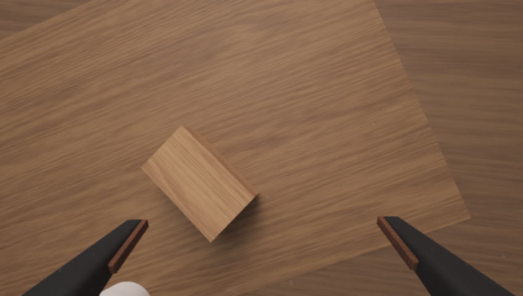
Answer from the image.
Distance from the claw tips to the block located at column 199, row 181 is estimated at 4.1 in.
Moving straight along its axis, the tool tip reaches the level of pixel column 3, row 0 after 8.6 in.
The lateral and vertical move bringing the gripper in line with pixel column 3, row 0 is 11.3 in left and 5.2 in up.
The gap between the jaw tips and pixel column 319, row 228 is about 5.1 in.
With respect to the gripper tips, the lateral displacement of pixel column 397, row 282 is 4.6 in right.
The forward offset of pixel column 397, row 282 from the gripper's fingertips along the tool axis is 2.8 in.
